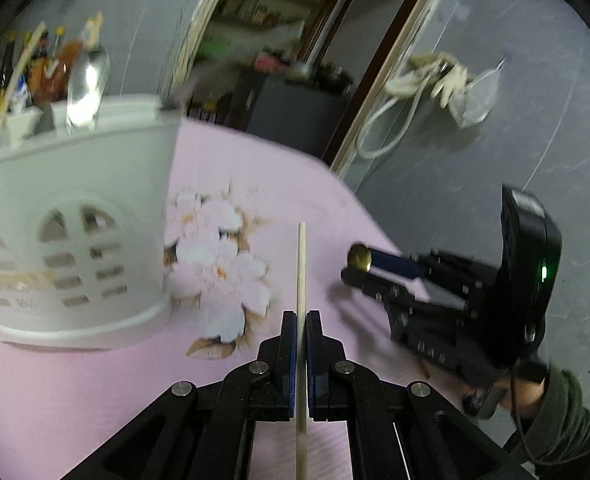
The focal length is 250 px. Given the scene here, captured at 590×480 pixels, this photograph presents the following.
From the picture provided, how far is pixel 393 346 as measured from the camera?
0.209 meters

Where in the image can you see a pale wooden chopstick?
(301,274)

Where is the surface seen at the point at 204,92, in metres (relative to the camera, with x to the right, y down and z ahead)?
(-0.720, -1.191, 1.629)

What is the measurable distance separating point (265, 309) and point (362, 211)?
27.4 cm

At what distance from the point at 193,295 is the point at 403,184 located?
0.892m

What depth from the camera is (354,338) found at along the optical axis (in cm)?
20.1

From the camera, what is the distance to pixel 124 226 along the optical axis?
9.0 centimetres

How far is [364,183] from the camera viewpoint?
1.067 meters

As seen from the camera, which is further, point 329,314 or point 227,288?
point 329,314

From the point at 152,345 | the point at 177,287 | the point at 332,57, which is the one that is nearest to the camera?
the point at 152,345

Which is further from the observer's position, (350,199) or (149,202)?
(350,199)

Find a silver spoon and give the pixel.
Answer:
[87, 84]

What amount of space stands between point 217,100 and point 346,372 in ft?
6.909

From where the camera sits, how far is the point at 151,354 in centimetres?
12.6

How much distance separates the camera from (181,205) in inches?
9.69

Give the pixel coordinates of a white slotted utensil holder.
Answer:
[66,225]

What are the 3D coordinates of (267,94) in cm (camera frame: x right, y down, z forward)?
(-13.2, -69.4, 102.2)

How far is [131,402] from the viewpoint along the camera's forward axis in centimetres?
9.7

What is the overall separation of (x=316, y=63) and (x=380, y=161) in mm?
1222

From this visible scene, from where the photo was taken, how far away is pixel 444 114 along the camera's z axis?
0.687 m
